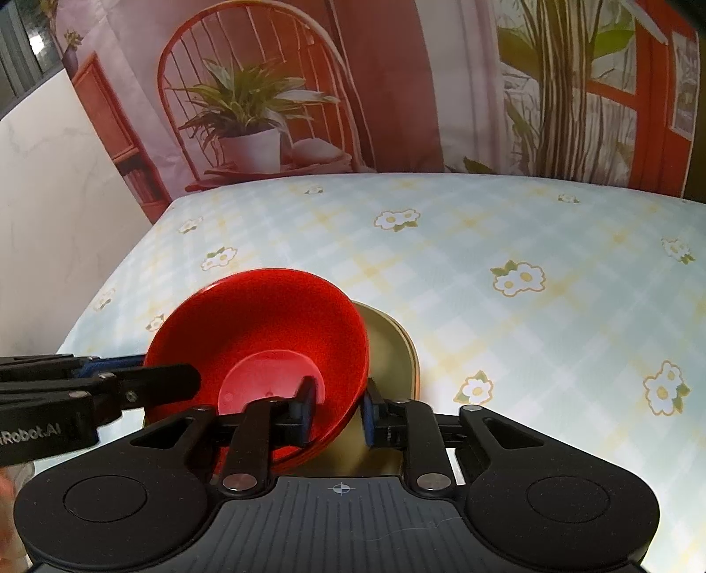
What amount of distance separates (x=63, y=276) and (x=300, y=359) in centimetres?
108.3

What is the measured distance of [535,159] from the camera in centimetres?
36.3

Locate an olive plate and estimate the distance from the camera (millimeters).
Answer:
(393, 348), 193 millimeters

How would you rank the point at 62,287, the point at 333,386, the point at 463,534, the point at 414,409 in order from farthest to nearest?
the point at 62,287, the point at 333,386, the point at 414,409, the point at 463,534

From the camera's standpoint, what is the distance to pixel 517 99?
30.9 cm

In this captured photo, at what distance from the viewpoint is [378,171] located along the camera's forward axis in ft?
1.645

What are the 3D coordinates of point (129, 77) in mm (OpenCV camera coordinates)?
(-439, -488, 463)

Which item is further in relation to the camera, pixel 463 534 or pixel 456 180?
pixel 456 180

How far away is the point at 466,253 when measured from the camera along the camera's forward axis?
0.266 m

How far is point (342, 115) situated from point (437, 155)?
0.155 meters

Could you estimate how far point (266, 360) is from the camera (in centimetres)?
17.9

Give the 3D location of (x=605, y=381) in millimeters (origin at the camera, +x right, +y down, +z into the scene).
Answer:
(173, 47, 157)

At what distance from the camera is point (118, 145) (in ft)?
2.081

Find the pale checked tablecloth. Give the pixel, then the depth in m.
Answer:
[530, 309], 0.212 m

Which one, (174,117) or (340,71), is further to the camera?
(174,117)

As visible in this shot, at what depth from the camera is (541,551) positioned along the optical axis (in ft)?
0.108

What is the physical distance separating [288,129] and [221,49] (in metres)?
0.190

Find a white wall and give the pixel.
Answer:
(53, 199)

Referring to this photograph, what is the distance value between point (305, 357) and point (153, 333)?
22.0cm

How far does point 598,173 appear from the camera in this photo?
314mm
